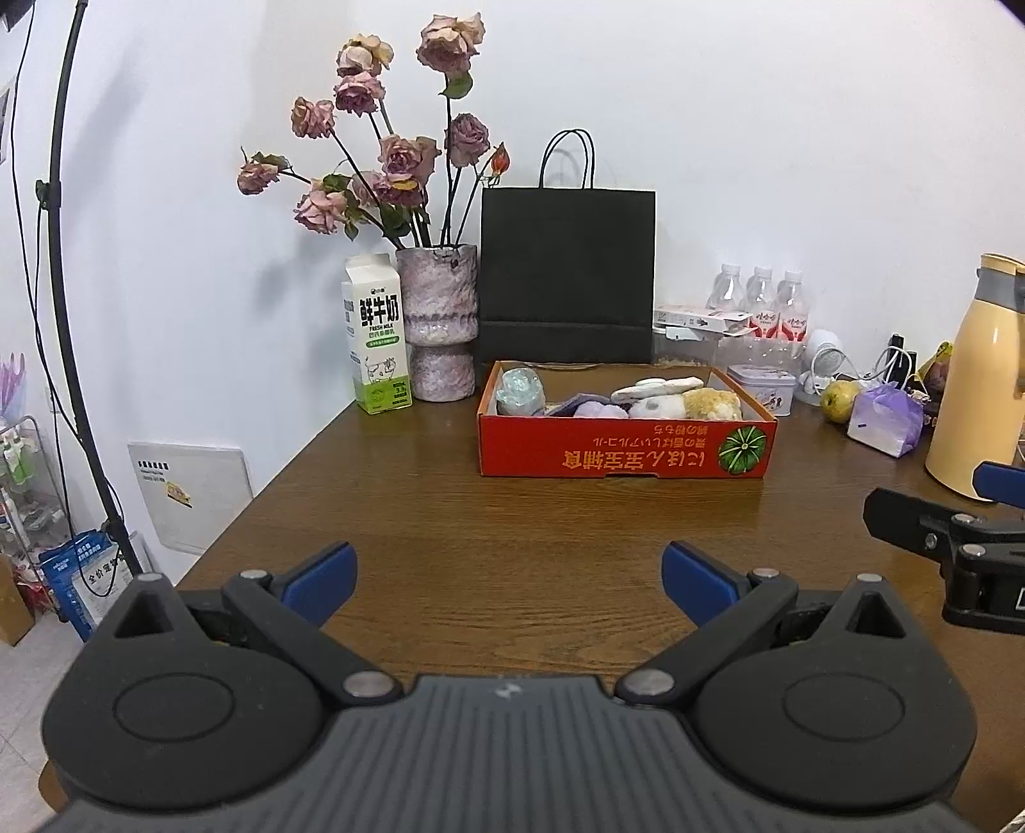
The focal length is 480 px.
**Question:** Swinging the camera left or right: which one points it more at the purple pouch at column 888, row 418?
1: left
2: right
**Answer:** 2

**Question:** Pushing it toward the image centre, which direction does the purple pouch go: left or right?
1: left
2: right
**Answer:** 1

